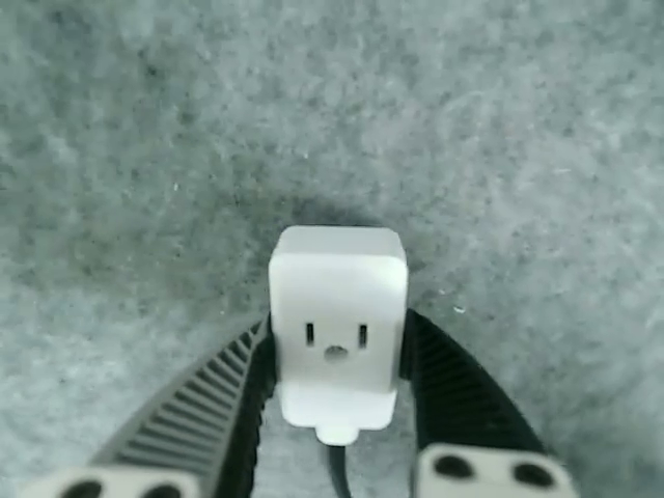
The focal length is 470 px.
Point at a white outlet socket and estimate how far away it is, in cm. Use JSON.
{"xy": [337, 312], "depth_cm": 10.0}
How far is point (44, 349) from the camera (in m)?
0.126
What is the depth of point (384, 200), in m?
0.111
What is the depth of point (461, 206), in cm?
11.2
